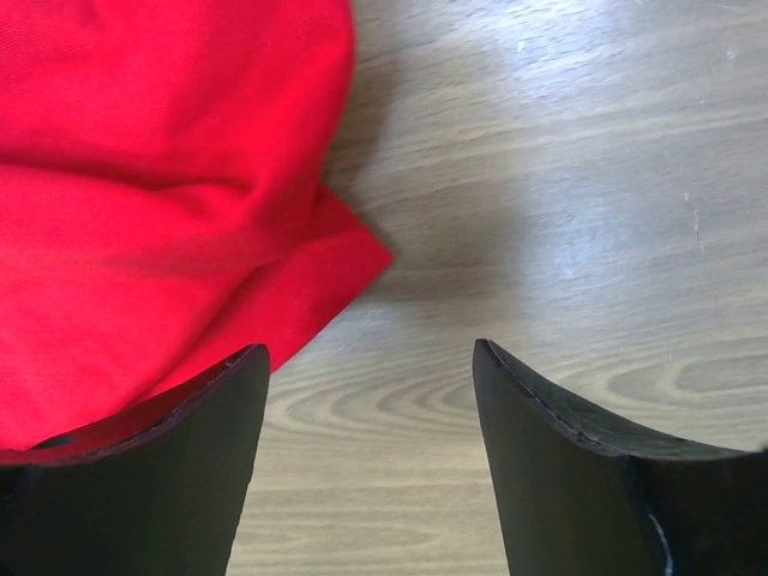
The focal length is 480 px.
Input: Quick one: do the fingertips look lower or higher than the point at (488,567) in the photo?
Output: higher
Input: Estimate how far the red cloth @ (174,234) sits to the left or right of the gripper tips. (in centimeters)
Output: left by 5.9 centimeters
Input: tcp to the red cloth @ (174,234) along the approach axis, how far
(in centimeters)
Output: 2.5 centimeters
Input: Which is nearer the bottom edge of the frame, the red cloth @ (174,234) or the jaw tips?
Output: the jaw tips
